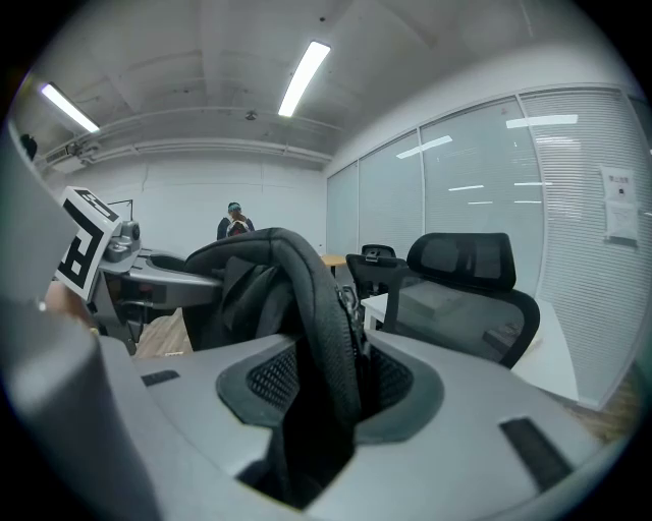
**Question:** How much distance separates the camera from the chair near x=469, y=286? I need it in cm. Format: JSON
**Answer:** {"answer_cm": 36.0}

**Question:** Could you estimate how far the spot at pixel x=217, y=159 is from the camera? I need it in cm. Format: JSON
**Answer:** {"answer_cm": 226.8}

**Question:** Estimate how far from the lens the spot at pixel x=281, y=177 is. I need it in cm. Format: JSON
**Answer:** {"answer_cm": 285.4}

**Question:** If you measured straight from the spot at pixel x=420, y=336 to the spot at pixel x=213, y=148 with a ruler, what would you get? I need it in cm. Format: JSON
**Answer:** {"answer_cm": 359.5}

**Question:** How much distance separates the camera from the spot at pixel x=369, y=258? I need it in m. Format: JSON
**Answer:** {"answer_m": 1.147}

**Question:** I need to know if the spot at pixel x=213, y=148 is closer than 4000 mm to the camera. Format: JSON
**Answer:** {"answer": true}

